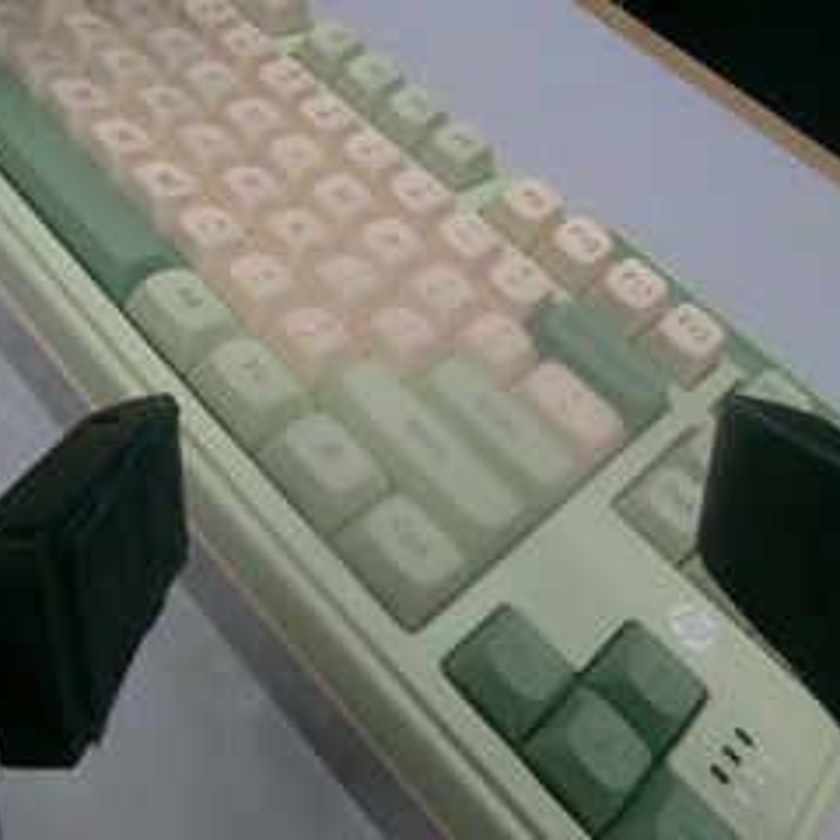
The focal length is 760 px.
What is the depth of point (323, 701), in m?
0.148
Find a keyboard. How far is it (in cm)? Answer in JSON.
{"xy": [253, 229], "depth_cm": 18.8}
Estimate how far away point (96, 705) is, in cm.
7.1
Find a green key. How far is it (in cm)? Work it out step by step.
Pixel: (505, 666)
Opposite edges: (473, 637), (544, 709)
Span in the image = sqrt((544 - 473)**2 + (709 - 637)**2) = 101 px
Physical span ~ 1.7 cm
Distance from the camera = focal length * physical span / span in the image = 760 * 1.7 / 101 = 12.8 cm
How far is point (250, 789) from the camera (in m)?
0.135
